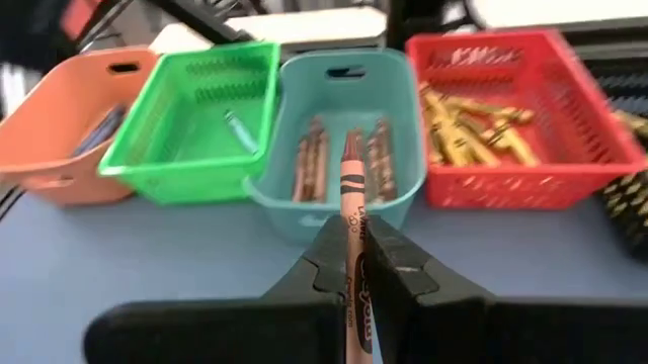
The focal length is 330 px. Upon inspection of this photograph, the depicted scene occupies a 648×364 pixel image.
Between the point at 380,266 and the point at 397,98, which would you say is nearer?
the point at 380,266

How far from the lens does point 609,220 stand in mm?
212

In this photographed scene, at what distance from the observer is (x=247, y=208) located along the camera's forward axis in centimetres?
25.2

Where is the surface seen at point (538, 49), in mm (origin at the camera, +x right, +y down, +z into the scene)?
(175, -108, 265)

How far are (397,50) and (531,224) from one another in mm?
196

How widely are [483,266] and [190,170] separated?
0.193 meters

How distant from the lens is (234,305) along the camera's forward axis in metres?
0.036

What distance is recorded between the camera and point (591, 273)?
193 millimetres

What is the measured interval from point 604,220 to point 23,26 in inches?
18.78

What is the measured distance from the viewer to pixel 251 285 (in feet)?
0.695

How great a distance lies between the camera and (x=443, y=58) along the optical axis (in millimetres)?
283

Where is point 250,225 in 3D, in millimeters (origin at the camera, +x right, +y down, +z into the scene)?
(-52, 32, 242)

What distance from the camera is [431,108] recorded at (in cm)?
27.9

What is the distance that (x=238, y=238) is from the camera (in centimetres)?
23.6

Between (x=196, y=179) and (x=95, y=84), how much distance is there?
0.203m

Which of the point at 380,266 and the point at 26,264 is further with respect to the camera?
the point at 26,264

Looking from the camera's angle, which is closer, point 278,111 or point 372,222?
point 372,222
